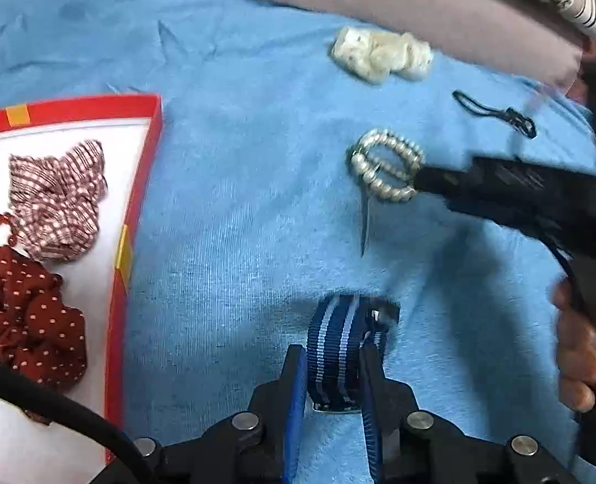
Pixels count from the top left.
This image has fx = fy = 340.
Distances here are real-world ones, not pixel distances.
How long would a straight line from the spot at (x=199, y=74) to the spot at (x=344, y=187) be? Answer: roughly 7.2 inches
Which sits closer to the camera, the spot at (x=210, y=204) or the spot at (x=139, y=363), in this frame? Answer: The spot at (x=139, y=363), by the look of it.
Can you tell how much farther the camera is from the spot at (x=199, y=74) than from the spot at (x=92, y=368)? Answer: The spot at (x=199, y=74) is farther by 5.7 inches.
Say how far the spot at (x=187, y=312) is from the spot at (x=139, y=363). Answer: Roughly 1.5 inches.
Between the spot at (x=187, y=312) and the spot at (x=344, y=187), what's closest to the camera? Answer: The spot at (x=187, y=312) is in front.
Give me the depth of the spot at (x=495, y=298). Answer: The spot at (x=495, y=298) sits about 8.8 inches away.
